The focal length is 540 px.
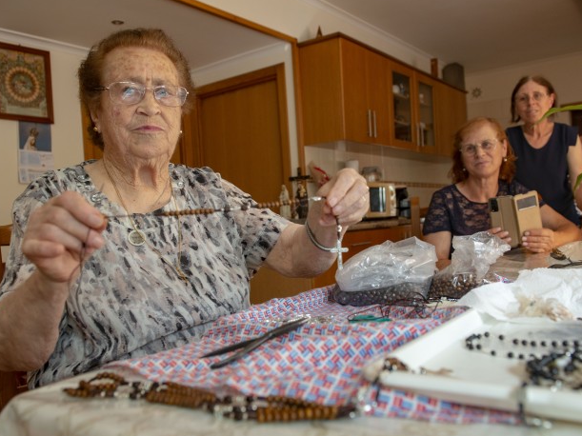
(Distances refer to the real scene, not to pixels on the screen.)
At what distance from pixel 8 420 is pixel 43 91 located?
3.69m

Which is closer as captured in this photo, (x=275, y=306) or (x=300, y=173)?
(x=275, y=306)

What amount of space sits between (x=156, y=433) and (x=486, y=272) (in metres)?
0.93

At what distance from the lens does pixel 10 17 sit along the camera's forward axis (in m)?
3.36

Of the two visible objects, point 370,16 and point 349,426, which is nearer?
point 349,426

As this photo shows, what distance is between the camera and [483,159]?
7.44 ft

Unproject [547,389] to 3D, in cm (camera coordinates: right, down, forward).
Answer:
(21, 14, 44)

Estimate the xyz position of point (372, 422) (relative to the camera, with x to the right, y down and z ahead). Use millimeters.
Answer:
(73, 182, 480)

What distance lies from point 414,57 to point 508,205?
4.16 metres

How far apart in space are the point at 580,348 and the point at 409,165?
17.5 feet

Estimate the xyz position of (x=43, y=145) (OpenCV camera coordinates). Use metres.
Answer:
(-1.78, -0.52, 3.82)

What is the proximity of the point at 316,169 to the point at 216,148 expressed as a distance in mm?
1148

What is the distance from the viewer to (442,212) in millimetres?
2339

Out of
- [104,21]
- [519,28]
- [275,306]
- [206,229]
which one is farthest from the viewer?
[519,28]

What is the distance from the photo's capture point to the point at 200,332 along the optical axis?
3.54 feet

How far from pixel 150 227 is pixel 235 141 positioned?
3.52 metres

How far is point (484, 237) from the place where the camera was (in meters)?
1.43

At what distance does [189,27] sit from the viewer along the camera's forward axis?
145 inches

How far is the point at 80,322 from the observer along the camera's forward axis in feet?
3.32

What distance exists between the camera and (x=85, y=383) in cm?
62

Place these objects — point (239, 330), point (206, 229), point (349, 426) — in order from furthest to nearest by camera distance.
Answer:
point (206, 229)
point (239, 330)
point (349, 426)

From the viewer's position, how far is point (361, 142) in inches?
168

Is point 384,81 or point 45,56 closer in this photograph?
point 45,56
